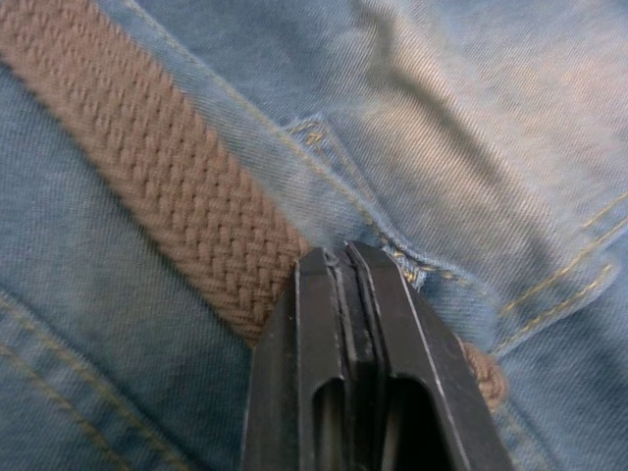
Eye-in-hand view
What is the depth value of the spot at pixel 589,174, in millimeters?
approximately 118 mm
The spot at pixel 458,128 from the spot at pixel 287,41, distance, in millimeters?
approximately 61 mm
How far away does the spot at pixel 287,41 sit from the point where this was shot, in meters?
approximately 0.124 m
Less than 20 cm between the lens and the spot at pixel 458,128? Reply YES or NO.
YES
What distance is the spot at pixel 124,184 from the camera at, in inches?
approximately 3.7 in
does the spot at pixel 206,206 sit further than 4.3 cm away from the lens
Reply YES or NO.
YES
